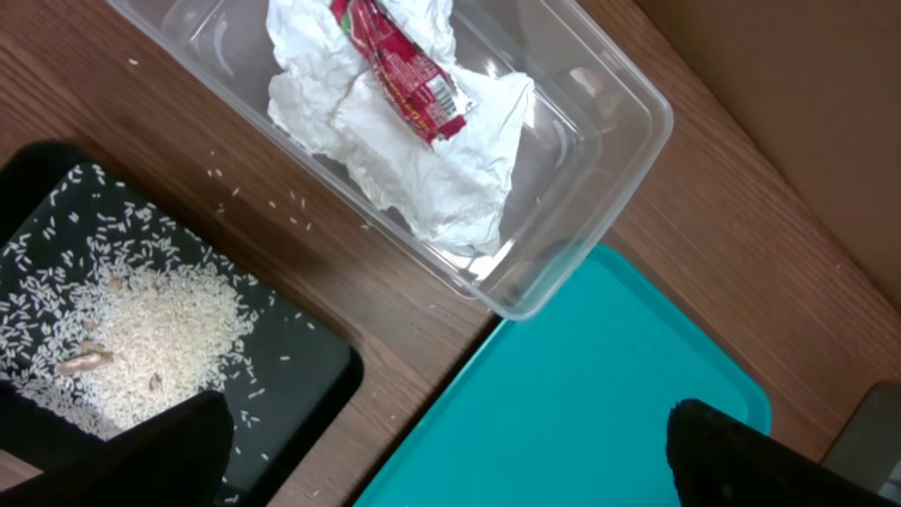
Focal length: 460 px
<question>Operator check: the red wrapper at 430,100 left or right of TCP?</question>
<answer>left</answer>
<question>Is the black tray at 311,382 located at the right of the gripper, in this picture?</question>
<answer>no</answer>
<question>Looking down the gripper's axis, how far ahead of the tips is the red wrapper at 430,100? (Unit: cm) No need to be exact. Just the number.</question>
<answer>29</answer>
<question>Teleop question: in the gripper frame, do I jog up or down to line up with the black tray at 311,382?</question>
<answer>down</answer>
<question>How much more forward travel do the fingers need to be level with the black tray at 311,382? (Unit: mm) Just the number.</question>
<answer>219</answer>
